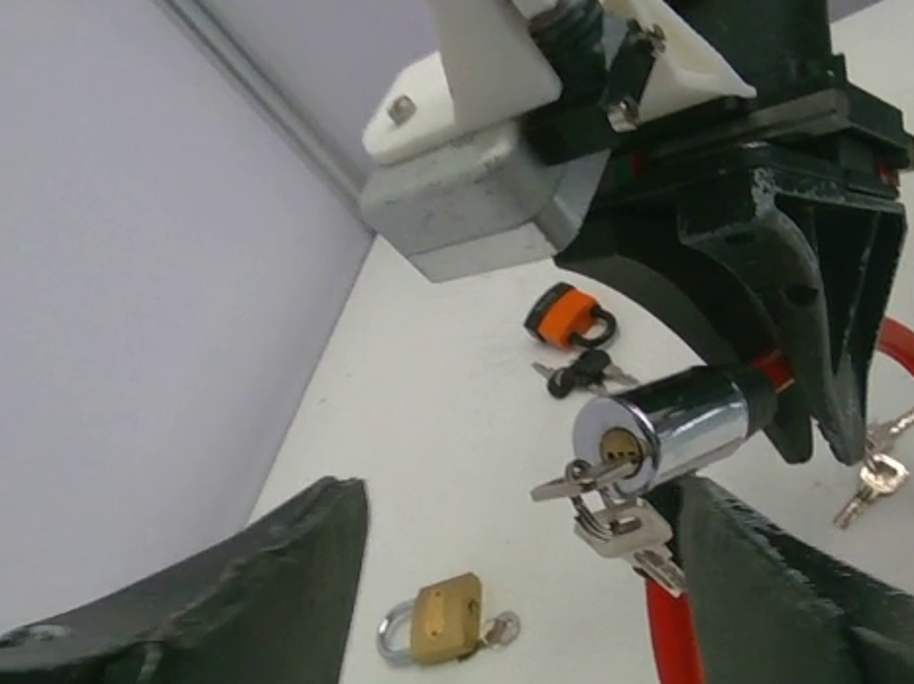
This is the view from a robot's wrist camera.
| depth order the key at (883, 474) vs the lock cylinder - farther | key |
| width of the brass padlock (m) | 0.043 |
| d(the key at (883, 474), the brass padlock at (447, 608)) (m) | 0.248 |
